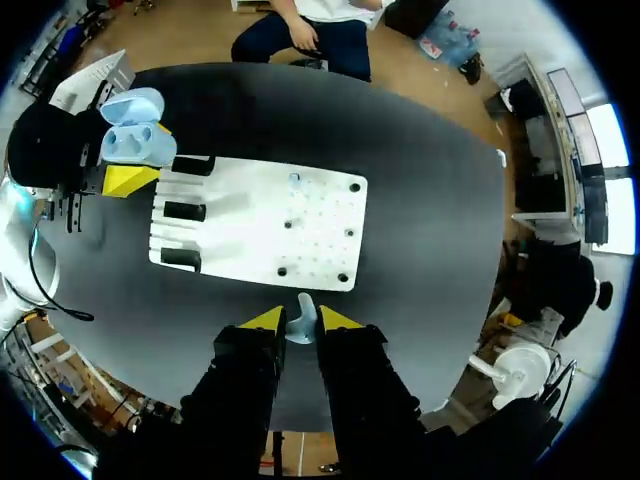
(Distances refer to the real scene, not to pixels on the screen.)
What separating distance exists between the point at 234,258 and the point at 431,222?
30.3cm

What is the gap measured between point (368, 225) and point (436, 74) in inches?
70.57

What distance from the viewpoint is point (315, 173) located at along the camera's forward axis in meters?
0.27

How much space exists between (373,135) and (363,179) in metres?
0.08

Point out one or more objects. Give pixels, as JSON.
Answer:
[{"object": "light-blue earbud", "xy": [301, 322]}]

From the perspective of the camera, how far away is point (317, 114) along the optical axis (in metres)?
0.28

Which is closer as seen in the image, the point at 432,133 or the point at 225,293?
the point at 225,293

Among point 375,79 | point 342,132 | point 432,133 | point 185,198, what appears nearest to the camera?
point 185,198

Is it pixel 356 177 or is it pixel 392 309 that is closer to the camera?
pixel 356 177

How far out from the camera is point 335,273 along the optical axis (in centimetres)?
27.8

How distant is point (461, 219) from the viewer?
314 millimetres

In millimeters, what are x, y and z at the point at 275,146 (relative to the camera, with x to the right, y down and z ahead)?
(-45, -118, 270)

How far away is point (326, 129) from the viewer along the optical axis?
0.913 feet

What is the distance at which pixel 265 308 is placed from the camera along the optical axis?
27.4cm

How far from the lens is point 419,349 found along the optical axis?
311mm

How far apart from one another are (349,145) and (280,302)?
241 mm

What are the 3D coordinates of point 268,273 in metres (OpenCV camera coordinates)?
(-0.051, 0.052, 0.267)

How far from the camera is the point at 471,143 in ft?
1.04
